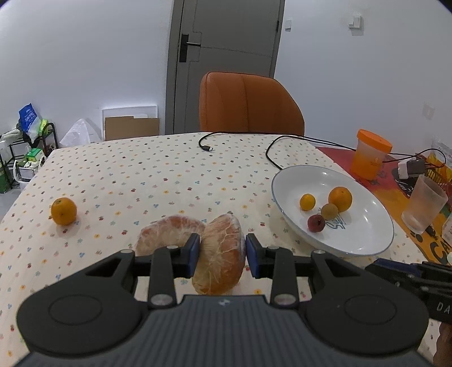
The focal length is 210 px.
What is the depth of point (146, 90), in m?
1.431
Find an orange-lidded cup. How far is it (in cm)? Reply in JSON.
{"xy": [369, 154], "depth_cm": 41.6}
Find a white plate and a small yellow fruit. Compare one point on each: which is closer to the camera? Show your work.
White plate: at (364, 242), depth ≈ 24.9 cm
Small yellow fruit: at (307, 202), depth ≈ 29.5 cm
Compare the depths: 24.9 < 29.5
Closer: white plate
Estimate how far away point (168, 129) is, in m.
1.644
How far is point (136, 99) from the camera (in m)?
1.447
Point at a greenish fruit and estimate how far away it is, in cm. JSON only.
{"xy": [328, 211], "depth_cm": 28.1}
